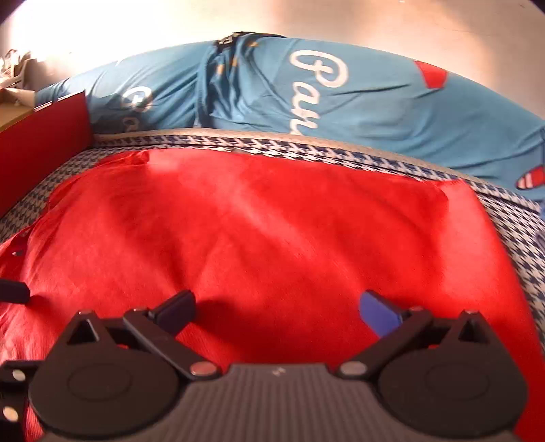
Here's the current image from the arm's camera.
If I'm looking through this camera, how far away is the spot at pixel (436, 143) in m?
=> 0.30 m
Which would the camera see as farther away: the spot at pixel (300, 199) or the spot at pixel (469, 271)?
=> The spot at pixel (300, 199)
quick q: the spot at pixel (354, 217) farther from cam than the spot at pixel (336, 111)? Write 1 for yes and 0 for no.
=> 0
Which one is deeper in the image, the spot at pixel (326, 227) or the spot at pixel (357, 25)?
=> The spot at pixel (357, 25)
